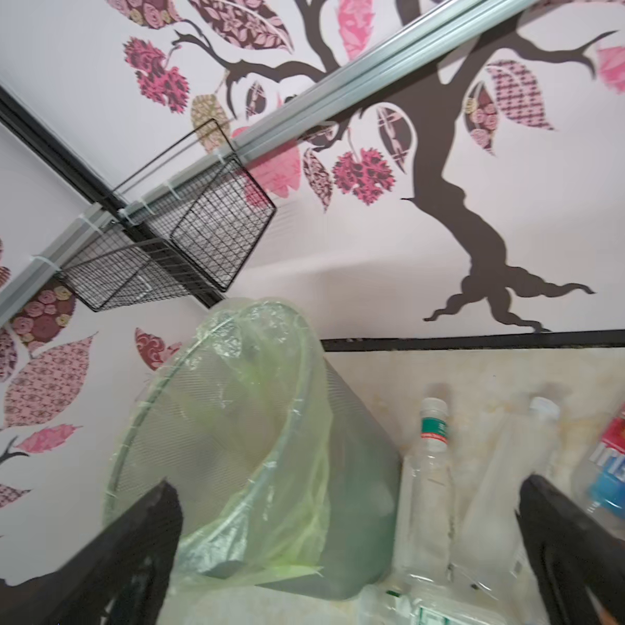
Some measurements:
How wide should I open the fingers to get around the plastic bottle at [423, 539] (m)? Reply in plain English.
The estimated width of the plastic bottle at [423, 539] is 0.062 meters.
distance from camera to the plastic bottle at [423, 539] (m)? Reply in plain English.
The distance from the camera to the plastic bottle at [423, 539] is 0.393 meters.
